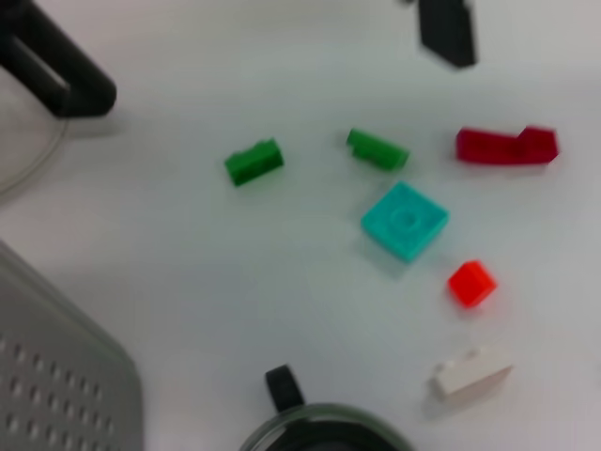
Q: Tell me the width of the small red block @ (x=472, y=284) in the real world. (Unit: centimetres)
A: about 1.9 centimetres
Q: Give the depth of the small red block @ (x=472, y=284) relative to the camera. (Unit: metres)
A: about 0.262 metres
